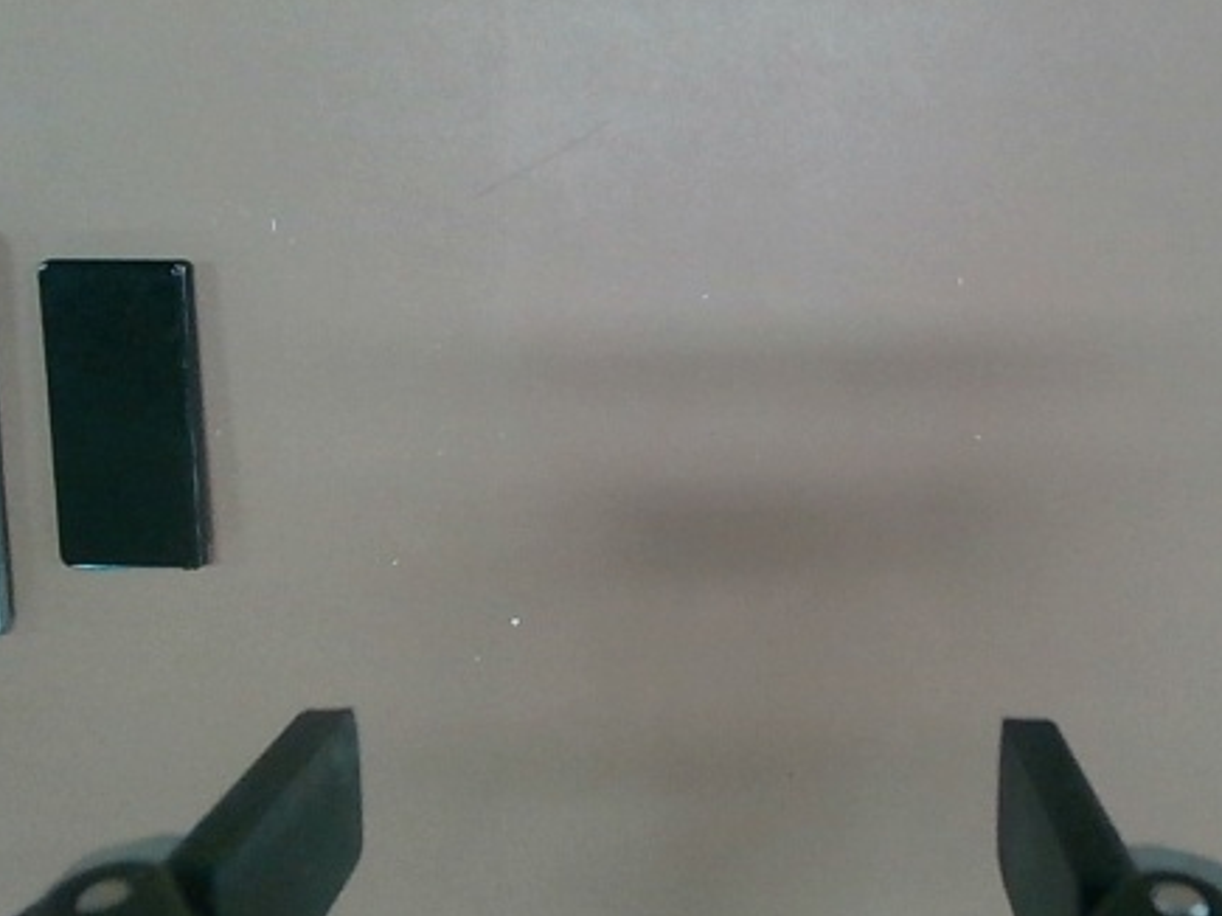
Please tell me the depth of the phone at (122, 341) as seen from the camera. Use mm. The camera sees the phone at (122, 341) at a depth of 535 millimeters.
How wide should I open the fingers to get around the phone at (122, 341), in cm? The span of the phone at (122, 341) from edge to edge is 7.6 centimeters.
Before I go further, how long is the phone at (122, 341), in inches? The estimate for the length of the phone at (122, 341) is 6.1 inches.
